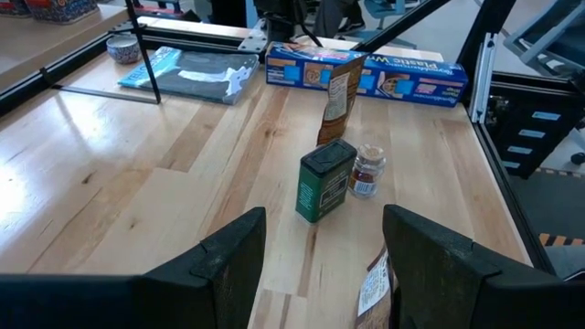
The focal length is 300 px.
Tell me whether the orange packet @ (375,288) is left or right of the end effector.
Right!

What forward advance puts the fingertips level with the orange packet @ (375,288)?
Roughly 70 mm.

